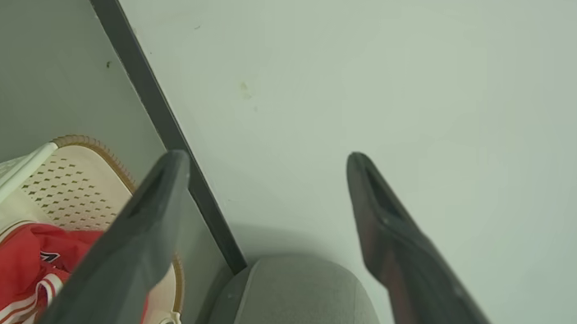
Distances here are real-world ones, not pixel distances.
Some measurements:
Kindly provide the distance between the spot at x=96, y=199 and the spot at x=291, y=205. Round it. It's about 42 centimeters.
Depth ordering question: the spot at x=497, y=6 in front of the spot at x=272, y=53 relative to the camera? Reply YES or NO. YES
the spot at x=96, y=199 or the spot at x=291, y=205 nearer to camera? The spot at x=96, y=199 is in front.
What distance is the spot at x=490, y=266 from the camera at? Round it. Somewhere near 82 centimeters.
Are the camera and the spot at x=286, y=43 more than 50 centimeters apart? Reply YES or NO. YES
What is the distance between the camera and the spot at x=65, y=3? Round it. 60 centimeters or so.
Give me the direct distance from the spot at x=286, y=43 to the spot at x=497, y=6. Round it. The distance is about 31 centimeters.
